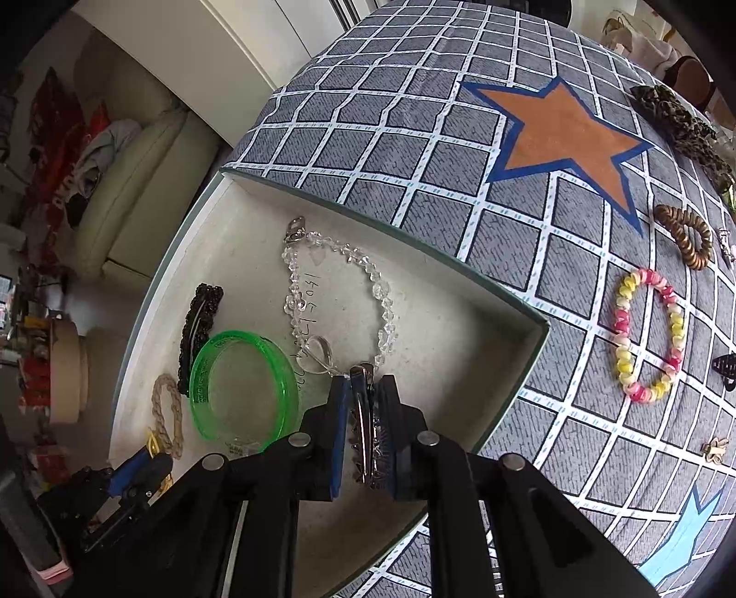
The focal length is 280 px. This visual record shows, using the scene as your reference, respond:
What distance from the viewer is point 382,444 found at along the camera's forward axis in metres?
0.122

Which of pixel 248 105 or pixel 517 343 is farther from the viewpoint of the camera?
pixel 248 105

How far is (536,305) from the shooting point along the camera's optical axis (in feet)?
0.388

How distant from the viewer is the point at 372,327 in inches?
5.39

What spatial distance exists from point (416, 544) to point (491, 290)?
134 mm

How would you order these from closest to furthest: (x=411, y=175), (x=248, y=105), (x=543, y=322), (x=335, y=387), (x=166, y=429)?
(x=543, y=322)
(x=335, y=387)
(x=411, y=175)
(x=166, y=429)
(x=248, y=105)

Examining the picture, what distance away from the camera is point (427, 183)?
14.7 centimetres

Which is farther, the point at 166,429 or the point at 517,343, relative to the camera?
the point at 166,429

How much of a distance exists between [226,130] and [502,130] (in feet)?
2.739

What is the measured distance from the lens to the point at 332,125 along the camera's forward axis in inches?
6.98

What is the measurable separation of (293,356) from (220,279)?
0.269 ft

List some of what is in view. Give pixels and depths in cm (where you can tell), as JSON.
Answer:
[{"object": "clear crystal bracelet", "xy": [340, 298]}, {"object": "silver spiked clip", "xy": [364, 422], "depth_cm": 12.3}, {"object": "leopard scrunchie", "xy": [681, 124]}, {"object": "pink-and-yellow coil band", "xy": [647, 332]}, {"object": "brown coil band", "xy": [685, 233]}, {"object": "tray", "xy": [460, 332], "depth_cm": 12.4}]

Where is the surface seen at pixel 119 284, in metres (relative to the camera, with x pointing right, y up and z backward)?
(-0.755, 0.094, -0.646)

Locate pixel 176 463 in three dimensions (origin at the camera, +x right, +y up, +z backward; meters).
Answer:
(-0.143, -0.116, -0.163)

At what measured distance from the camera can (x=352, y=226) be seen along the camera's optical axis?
0.130 metres

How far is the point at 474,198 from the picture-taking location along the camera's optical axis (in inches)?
5.39

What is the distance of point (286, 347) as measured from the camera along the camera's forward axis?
0.149 m

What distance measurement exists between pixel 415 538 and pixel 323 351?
0.374 ft
